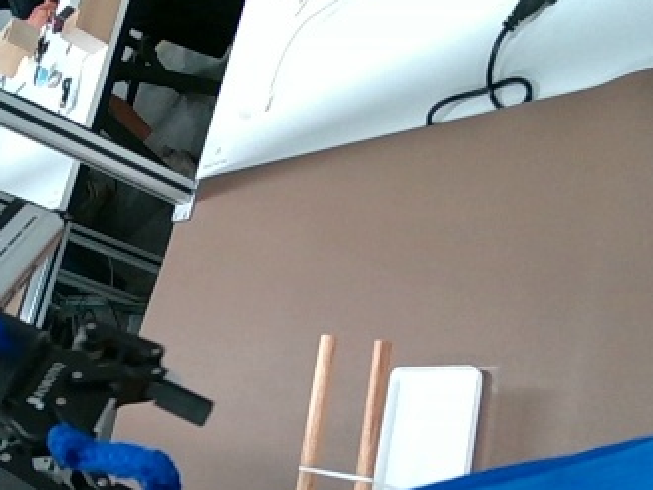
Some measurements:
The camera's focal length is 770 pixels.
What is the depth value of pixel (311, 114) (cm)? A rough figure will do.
Depth: 111 cm.
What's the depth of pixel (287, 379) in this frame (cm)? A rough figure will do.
It's about 94 cm away.
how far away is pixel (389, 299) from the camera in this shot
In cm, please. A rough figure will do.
Depth: 86 cm.
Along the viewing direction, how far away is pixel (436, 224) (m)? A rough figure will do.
0.85 m, roughly.
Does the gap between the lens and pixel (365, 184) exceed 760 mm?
yes
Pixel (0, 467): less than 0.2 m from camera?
no
